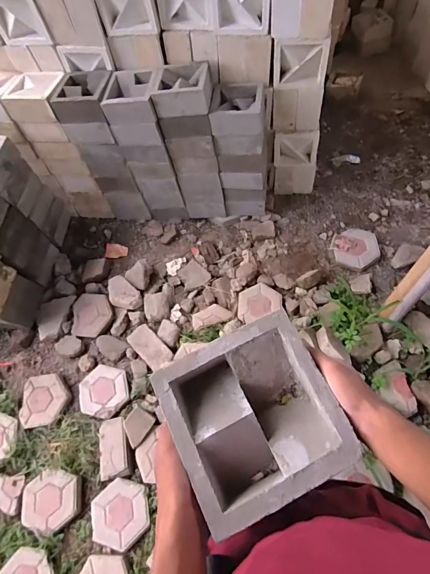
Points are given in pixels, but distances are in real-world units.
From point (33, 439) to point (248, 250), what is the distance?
1240 mm

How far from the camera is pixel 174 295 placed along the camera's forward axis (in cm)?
173.7

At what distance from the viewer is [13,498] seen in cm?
137.6

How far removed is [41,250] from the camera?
1693mm

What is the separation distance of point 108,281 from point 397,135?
189.9 centimetres

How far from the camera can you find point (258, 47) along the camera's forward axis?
4.189ft

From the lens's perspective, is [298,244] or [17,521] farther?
[298,244]

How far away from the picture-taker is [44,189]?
1666 millimetres

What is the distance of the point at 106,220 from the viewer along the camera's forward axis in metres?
1.963

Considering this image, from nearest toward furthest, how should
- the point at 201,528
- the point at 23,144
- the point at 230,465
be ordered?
the point at 201,528 < the point at 230,465 < the point at 23,144

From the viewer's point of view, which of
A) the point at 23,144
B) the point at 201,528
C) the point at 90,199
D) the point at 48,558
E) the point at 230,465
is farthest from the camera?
the point at 90,199

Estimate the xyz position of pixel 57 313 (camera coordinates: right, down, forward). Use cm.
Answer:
(-72.7, 12.0, 167.9)

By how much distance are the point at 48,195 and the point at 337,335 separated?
4.783 ft

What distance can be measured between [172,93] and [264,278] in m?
0.897

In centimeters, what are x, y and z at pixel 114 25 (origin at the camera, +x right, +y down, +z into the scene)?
(-37.1, -97.2, 128.6)

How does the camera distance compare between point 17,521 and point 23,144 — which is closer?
point 17,521

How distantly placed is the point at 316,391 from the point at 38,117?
1546 mm

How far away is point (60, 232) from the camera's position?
1931 mm

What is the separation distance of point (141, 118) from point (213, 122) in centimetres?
28.3

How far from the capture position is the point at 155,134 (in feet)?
4.704

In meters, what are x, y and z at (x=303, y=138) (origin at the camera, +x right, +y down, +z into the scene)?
(0.414, -0.690, 1.601)

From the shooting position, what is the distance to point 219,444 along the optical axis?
444 millimetres

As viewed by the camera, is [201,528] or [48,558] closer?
[201,528]
